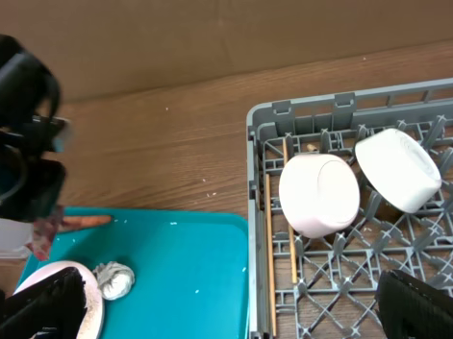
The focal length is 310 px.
Q: Project the fingertip-to-large teal tray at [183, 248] vector onto the approach axis: how long is it?
A: 346 millimetres
Q: Left/right offset of the white bowl at [317, 183] with respect to the end effector?
A: 105 millimetres right
Q: What lateral correction lines the TCP up with the large teal tray?
A: 82 millimetres left
